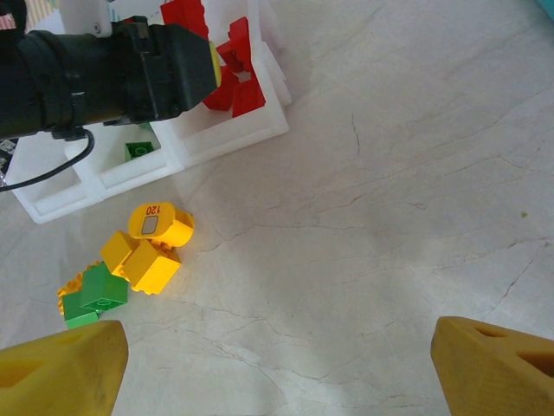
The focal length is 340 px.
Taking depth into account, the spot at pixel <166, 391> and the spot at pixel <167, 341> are 0.042 meters apart.
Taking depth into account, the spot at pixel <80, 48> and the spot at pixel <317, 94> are 0.218 meters apart.
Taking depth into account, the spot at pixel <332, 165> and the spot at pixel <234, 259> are 0.125 meters apart.
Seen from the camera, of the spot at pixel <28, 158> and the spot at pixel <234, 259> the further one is the spot at pixel <28, 158>.
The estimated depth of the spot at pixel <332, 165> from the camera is 0.308 meters.
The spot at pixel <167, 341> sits 0.314 meters from the camera.
